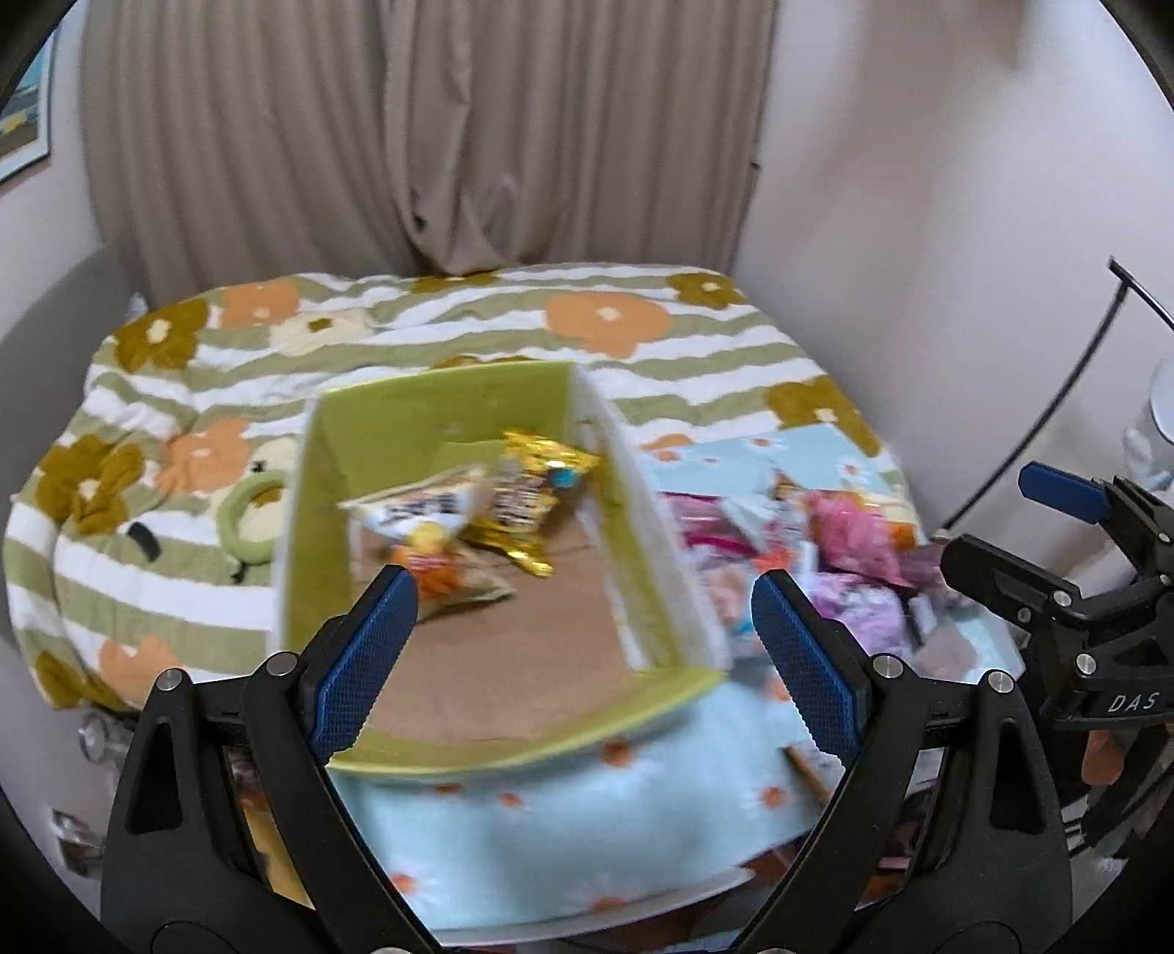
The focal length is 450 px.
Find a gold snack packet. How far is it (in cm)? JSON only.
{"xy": [529, 492], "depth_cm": 38.4}
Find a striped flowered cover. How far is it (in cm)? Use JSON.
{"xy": [608, 323], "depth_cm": 100.9}
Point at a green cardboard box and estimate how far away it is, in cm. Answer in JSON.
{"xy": [434, 410], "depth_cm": 39.7}
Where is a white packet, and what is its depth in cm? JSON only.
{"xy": [422, 509], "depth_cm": 31.9}
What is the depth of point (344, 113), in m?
0.833
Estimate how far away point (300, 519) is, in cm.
27.4
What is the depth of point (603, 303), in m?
1.048
